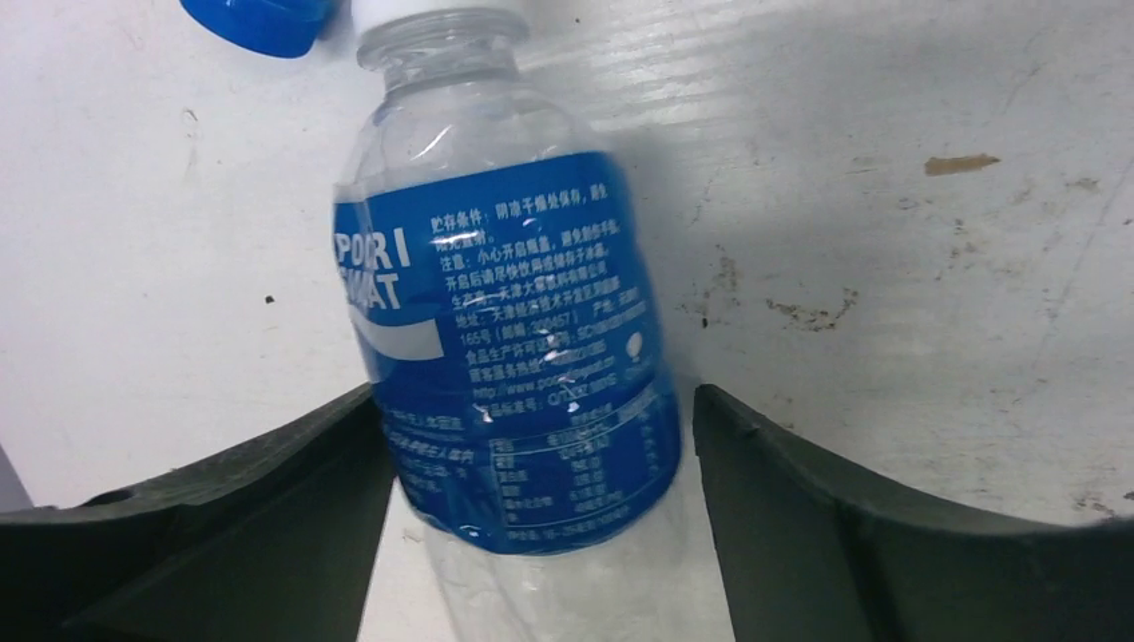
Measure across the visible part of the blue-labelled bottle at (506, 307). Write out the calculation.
True size ~ 5.4 cm
Edges: (360, 342), (646, 275)
Size in the image = sqrt((646 - 360)**2 + (342 - 275)**2) = 294 px
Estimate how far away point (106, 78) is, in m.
0.179
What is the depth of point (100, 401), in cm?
24.1
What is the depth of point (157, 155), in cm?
18.3
